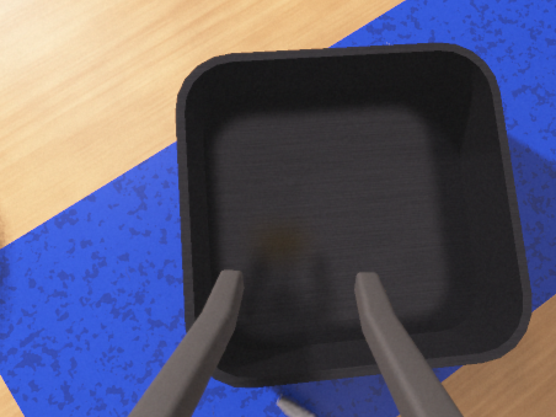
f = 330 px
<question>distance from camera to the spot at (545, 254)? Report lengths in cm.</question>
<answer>Roughly 19.6 centimetres.</answer>
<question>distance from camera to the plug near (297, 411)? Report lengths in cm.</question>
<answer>Roughly 18.1 centimetres.</answer>
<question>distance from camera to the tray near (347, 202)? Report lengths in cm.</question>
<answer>Roughly 19.8 centimetres.</answer>
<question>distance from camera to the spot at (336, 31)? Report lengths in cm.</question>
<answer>Roughly 21.3 centimetres.</answer>
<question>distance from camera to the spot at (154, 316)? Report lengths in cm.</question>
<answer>Roughly 19.6 centimetres.</answer>
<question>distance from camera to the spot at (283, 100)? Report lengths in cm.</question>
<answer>Roughly 20.5 centimetres.</answer>
